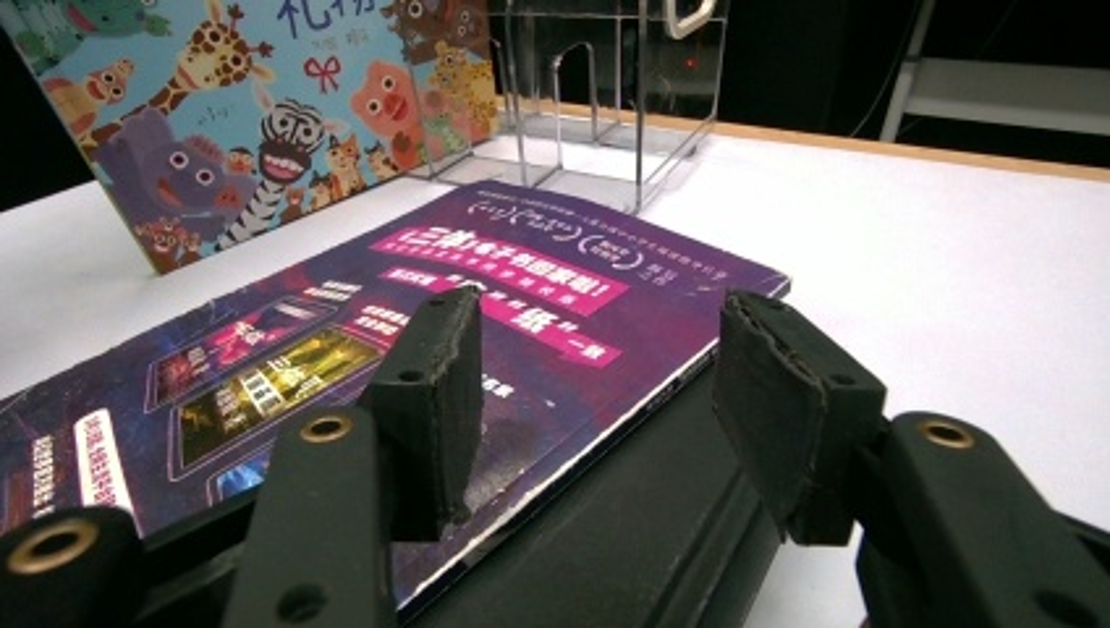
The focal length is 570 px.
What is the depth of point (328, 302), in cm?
22.6
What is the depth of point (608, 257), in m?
0.223
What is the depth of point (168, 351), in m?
0.219
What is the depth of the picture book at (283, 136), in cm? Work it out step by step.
Real span ≈ 25.6 cm
Endpoints: (74, 136), (485, 136)
Span in the image = 485 − 74 = 411 px
Depth = focal length × real span / span in the image = 570 × 25.6 / 411 = 35.5 cm
